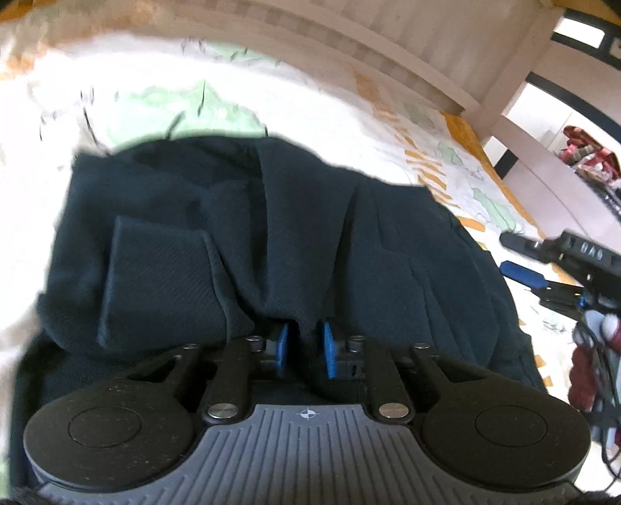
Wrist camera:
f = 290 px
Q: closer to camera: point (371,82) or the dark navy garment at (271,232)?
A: the dark navy garment at (271,232)
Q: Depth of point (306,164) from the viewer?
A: roughly 9 in
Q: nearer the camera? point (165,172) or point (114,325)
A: point (114,325)
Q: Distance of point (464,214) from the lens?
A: roughly 16 in
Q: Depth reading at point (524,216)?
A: roughly 25 in
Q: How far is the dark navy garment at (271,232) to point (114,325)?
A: roughly 4 in
